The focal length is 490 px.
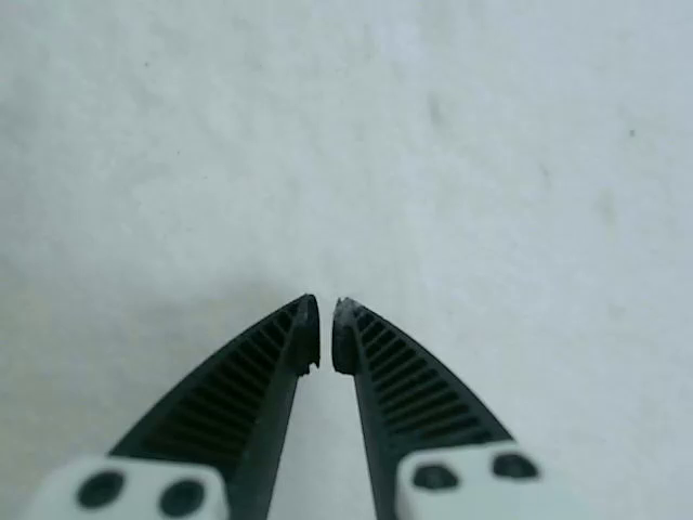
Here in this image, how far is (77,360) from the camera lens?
0.150 m

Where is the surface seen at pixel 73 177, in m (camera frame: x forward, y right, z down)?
(0.157, -0.091, -0.027)

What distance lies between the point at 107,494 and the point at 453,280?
13.2 centimetres

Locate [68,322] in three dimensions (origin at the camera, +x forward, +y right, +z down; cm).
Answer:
(15.0, -8.9, 1.9)

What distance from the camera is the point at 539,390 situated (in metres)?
0.181

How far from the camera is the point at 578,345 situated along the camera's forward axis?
18.7cm

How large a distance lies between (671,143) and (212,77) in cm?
19.0

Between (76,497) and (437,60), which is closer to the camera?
(76,497)

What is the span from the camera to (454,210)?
0.184m

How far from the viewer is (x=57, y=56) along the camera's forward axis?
0.530 ft

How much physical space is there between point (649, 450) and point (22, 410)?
0.713 feet

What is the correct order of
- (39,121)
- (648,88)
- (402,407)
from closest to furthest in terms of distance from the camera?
1. (402,407)
2. (39,121)
3. (648,88)

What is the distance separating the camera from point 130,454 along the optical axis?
83mm

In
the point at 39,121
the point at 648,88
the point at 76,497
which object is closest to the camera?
the point at 76,497

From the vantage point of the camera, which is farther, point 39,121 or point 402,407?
point 39,121

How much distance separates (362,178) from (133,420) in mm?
110

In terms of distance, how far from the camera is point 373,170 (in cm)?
17.9

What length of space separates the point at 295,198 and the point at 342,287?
35 millimetres

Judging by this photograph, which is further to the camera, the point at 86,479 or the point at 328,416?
the point at 328,416

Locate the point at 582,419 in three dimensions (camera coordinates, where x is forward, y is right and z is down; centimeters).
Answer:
(18.3, 8.4, 5.9)

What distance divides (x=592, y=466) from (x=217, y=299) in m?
0.149

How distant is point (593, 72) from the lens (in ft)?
0.680

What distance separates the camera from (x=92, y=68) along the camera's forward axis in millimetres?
163
